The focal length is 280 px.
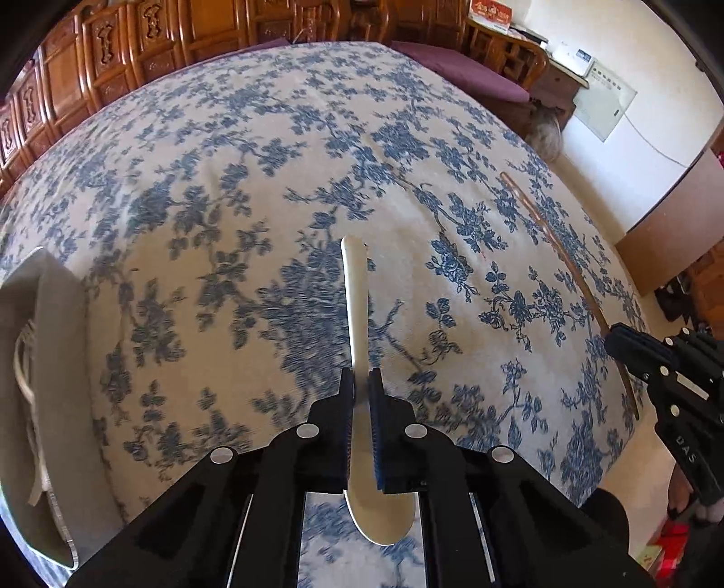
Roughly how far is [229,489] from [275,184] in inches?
7.65

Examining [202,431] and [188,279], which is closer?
[202,431]

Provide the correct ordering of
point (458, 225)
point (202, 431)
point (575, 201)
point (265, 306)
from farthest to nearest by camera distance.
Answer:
point (575, 201) → point (458, 225) → point (265, 306) → point (202, 431)

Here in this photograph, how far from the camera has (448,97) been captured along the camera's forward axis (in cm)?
29.6

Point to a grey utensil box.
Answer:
(54, 362)

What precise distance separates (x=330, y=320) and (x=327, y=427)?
0.242 ft

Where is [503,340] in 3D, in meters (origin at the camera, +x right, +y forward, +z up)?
(0.088, 0.156, -0.020)

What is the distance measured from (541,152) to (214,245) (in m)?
1.69

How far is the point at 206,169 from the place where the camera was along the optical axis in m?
0.19

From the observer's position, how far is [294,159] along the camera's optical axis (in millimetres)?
200

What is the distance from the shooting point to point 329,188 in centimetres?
19.0

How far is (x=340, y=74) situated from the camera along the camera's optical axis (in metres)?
0.29

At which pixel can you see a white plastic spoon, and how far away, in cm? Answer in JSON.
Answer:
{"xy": [355, 298], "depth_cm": 13.3}

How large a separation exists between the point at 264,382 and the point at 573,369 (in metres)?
0.20

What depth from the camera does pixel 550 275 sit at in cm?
18.4

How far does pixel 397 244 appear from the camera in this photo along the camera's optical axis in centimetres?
17.6

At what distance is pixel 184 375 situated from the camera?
0.419ft

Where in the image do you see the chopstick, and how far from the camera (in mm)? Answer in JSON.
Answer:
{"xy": [576, 274], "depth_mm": 189}

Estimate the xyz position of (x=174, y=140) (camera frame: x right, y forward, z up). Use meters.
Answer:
(-0.201, 0.208, 0.180)

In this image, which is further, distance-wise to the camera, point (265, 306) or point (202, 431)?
point (265, 306)
